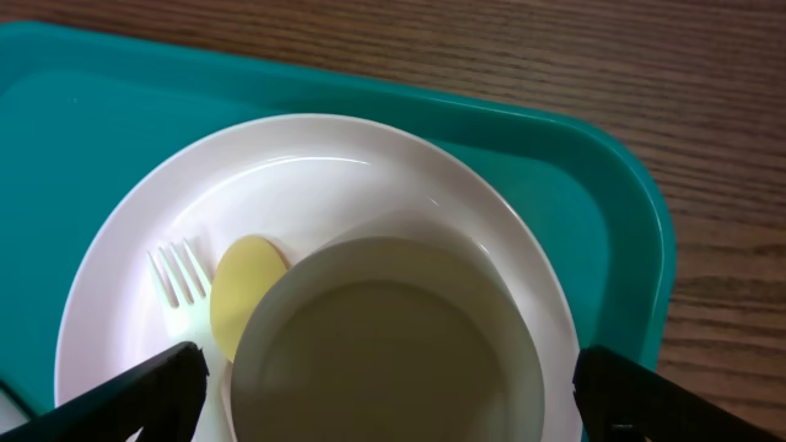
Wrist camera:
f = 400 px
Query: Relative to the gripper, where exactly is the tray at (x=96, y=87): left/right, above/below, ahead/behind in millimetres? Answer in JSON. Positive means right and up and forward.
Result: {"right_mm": -130, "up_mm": 52, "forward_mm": 110}
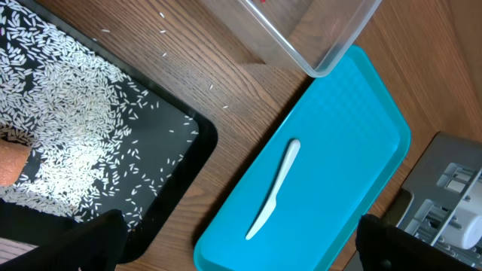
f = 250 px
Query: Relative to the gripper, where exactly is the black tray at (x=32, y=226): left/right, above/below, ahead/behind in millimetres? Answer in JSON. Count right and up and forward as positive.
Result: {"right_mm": -202, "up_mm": -110, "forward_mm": 101}
